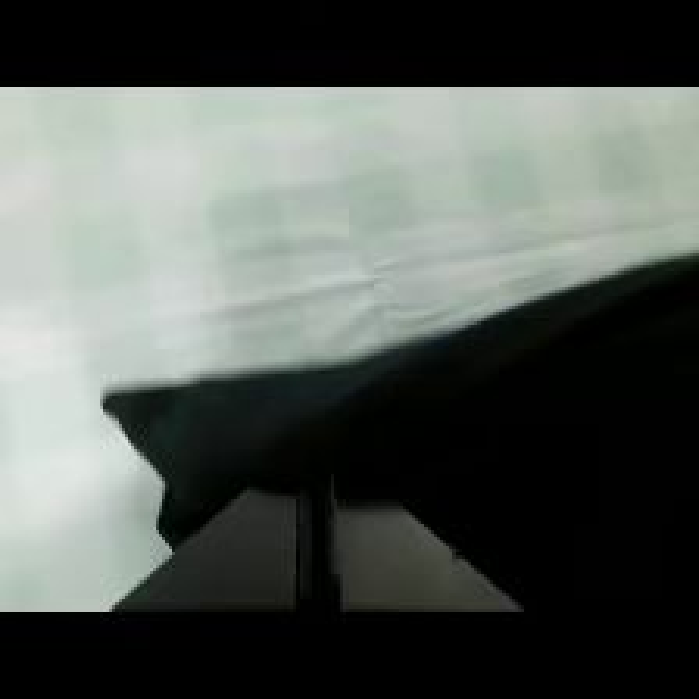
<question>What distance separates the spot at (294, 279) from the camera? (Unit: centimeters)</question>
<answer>41.1</answer>
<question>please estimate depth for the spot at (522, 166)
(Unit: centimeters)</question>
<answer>44.5</answer>
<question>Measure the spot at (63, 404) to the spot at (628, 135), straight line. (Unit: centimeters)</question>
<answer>36.6</answer>
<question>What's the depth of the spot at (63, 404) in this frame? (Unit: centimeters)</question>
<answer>38.0</answer>
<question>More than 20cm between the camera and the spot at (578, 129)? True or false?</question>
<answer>true</answer>
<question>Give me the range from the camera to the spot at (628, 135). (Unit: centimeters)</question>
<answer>46.0</answer>
